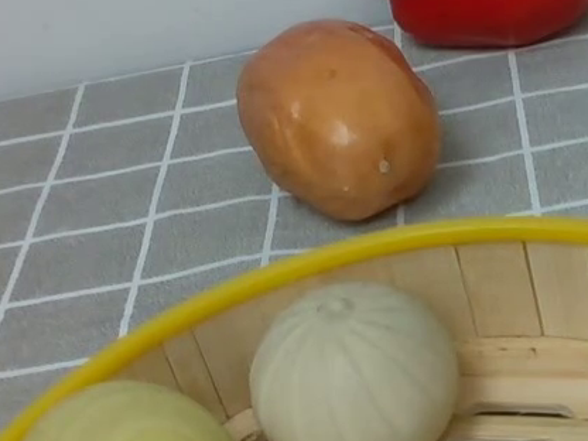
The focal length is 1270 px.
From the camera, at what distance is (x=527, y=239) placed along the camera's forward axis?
12.21 inches

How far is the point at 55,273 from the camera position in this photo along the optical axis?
0.47 meters

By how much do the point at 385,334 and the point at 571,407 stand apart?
51 mm

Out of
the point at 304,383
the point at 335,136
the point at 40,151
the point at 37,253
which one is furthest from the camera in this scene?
the point at 40,151

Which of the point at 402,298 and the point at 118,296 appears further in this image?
the point at 118,296

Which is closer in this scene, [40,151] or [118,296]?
[118,296]

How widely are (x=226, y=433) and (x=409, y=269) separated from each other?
6.3 cm

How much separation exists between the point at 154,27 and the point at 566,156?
0.747 ft

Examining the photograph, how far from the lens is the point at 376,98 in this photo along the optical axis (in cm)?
41.5

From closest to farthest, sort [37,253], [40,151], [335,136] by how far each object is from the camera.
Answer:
[335,136] → [37,253] → [40,151]

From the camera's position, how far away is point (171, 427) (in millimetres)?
294

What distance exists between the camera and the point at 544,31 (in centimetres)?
51.0

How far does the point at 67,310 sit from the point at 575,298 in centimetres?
19.4

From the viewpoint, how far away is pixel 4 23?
597mm

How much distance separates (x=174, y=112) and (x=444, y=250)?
10.02 inches

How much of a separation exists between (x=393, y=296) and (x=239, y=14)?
304mm

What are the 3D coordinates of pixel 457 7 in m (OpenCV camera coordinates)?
(0.065, -0.085, 0.512)

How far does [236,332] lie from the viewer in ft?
1.08

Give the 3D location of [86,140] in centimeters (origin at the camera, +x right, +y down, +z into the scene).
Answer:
(-8.5, -3.3, 55.0)

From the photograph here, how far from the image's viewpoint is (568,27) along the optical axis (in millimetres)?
516

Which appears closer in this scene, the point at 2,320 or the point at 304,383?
the point at 304,383

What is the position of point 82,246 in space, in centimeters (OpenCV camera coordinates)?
(-7.6, 1.0, 47.7)

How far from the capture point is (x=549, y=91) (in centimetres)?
48.4
